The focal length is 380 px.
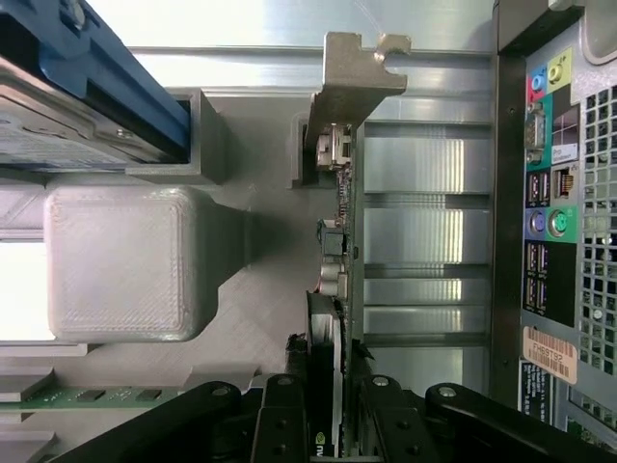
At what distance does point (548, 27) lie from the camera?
17.0 cm

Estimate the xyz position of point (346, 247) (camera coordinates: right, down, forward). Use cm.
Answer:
(1.4, 0.4, 14.1)

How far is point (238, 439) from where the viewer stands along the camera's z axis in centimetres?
9.5

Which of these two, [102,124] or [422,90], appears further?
[422,90]

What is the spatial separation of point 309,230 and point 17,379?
0.559 ft

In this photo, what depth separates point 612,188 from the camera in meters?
0.14

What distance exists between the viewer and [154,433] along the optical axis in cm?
8.2

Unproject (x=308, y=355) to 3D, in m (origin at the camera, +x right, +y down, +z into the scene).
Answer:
(0.000, 0.042, 0.133)

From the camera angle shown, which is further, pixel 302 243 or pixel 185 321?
pixel 302 243

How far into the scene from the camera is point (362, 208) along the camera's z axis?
0.687 feet

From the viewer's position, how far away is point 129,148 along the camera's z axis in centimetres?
13.8

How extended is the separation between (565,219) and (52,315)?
0.19 meters

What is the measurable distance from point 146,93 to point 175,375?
15.1 cm

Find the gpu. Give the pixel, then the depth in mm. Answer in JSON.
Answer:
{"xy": [344, 241], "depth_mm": 141}

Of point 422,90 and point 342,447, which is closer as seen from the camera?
point 342,447

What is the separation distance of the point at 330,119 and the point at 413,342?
145 mm

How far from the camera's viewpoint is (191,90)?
16.6cm

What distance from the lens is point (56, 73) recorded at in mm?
78
